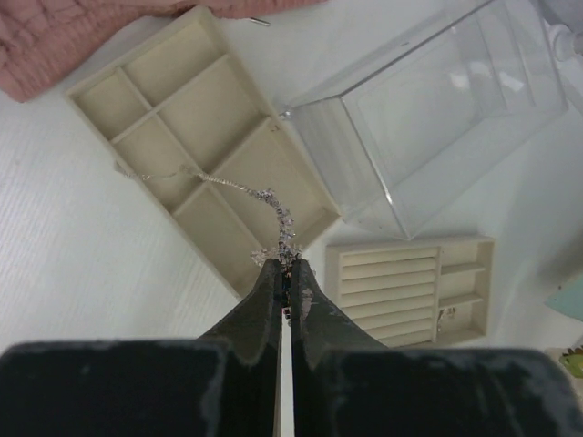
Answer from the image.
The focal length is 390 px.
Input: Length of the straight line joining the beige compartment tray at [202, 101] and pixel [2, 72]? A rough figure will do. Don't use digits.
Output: fourteen centimetres
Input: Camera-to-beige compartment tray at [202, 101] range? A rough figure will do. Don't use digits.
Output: thirty-five centimetres
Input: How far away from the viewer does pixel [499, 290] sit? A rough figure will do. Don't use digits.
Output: fifty-five centimetres
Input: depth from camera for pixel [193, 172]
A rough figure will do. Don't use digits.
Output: thirty-five centimetres
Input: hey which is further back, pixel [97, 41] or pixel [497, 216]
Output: pixel [497, 216]
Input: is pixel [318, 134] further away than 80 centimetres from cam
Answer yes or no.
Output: no
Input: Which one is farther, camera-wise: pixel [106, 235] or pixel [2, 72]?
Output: pixel [106, 235]
